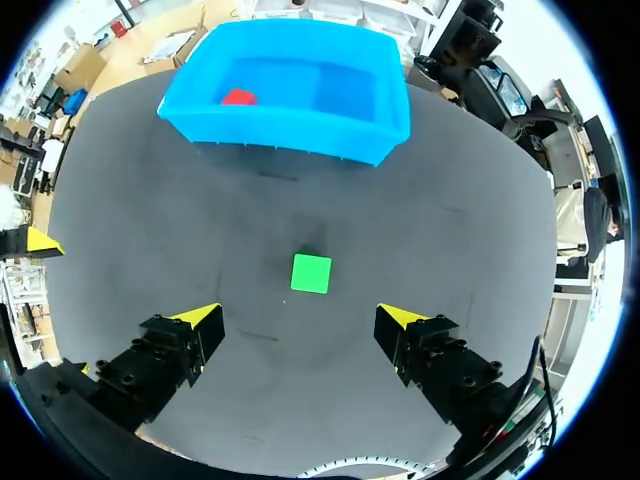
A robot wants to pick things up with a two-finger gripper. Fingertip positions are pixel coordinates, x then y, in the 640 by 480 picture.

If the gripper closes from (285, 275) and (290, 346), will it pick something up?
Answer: No

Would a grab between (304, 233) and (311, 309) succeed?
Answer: Yes

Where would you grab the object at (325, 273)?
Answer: [[281, 267], [338, 275]]

